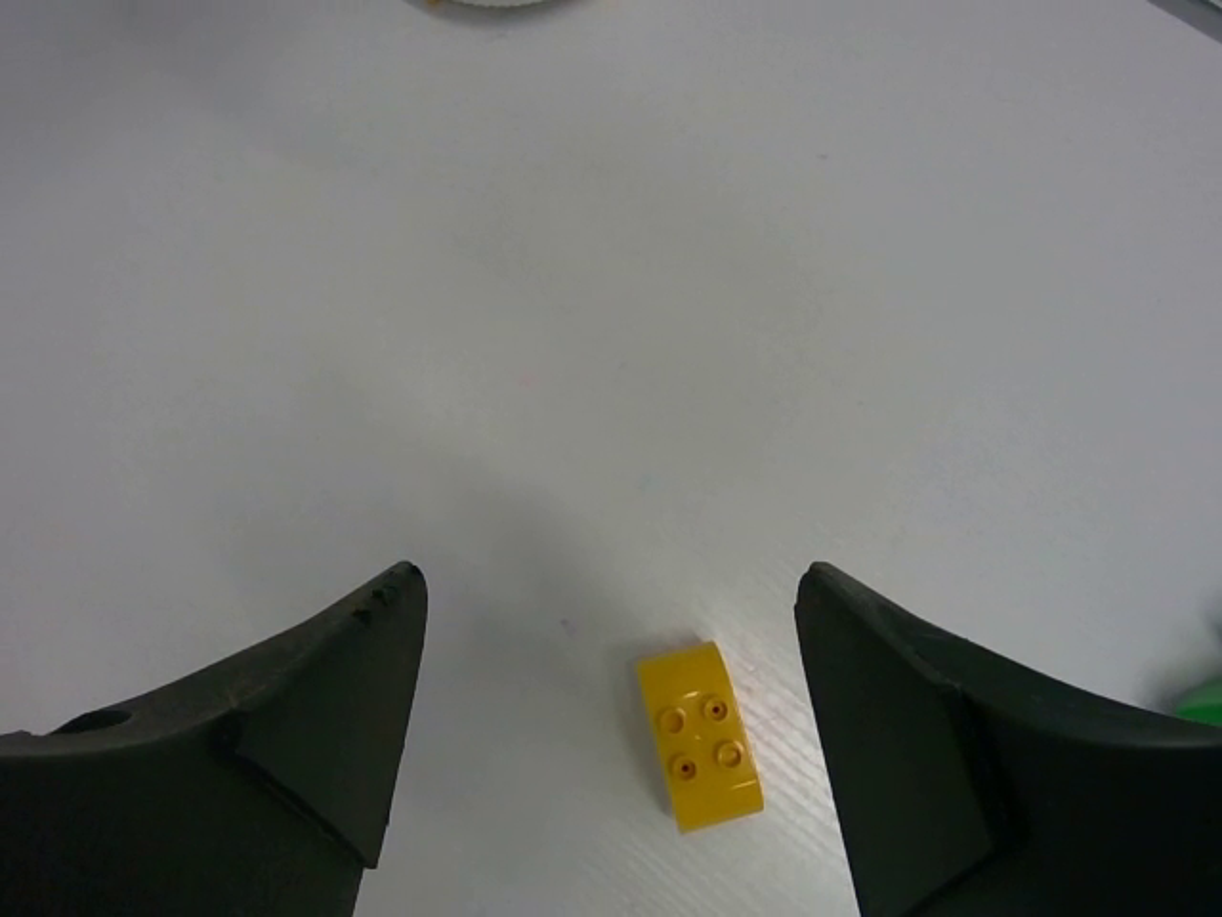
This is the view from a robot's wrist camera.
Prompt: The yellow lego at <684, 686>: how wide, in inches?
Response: 1.2 inches

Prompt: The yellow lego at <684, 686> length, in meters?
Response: 0.059 meters

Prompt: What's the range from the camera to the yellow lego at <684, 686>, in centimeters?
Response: 26.8 centimeters

